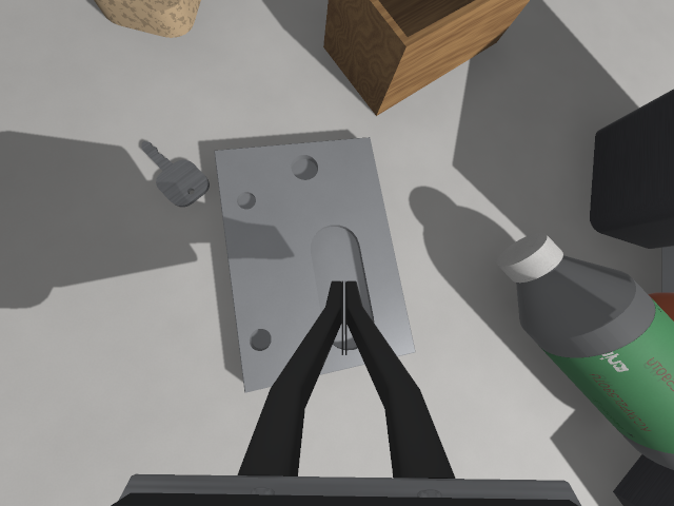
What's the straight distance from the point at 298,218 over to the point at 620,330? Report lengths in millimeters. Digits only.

175

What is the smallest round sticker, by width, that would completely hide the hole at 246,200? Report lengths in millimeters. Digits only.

11

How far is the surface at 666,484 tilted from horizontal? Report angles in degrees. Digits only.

90

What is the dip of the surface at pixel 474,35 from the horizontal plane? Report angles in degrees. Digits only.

90

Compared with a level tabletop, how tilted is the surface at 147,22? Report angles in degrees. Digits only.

90

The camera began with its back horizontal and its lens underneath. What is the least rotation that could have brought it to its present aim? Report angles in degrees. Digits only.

12

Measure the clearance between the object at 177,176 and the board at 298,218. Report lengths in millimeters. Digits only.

8

